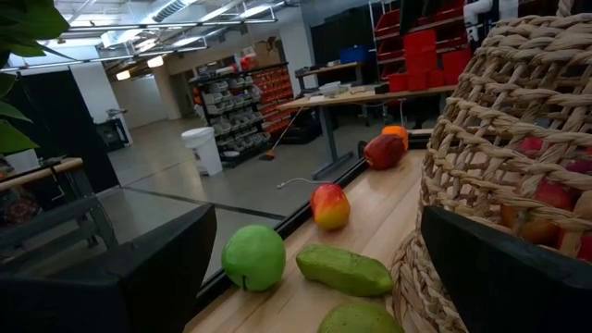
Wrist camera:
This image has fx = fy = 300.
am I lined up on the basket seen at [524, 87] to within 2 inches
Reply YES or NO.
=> NO.
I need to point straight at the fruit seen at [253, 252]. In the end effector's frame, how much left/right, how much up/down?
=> 2.6 inches to the left, 6.5 inches down.
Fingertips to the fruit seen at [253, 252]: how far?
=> Approx. 10.9 inches.
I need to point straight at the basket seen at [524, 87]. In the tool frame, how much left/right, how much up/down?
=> 5.3 inches to the right, 1.6 inches up.
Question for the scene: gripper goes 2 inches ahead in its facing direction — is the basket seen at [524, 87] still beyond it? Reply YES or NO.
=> YES.
